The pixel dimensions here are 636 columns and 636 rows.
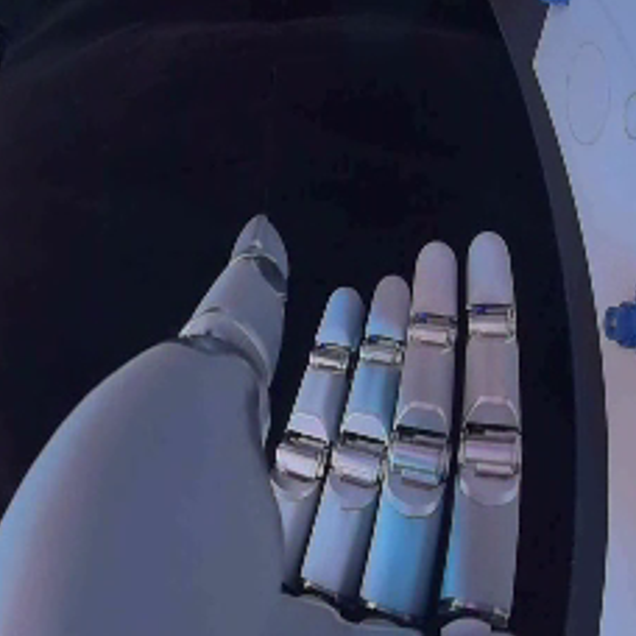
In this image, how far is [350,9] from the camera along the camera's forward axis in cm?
74.5

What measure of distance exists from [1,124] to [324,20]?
99.7 centimetres

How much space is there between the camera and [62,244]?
2.143ft

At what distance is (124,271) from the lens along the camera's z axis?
607 mm

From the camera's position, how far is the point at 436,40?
0.687 metres

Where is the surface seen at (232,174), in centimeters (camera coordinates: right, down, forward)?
(-14.0, -20.1, 63.4)

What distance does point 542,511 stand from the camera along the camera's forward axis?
0.440 m

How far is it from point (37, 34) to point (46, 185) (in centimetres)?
76.1

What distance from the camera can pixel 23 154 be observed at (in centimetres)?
78.0

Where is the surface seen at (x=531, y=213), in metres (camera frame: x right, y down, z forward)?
(0.333, -0.132, 0.551)

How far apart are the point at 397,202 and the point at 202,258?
0.312 m

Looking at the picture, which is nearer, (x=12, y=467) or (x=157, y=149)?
(x=12, y=467)

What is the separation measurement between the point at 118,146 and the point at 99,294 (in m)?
0.287

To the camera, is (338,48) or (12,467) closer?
(12,467)

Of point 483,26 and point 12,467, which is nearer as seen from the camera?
point 12,467

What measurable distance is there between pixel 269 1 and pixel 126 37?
0.398 m

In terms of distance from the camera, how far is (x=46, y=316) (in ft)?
1.984

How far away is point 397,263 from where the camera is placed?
1.783 feet

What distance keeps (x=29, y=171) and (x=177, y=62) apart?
437 millimetres

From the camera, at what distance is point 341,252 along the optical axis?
0.559 meters

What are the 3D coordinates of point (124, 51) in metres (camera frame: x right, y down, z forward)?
(-0.468, -0.579, 0.827)
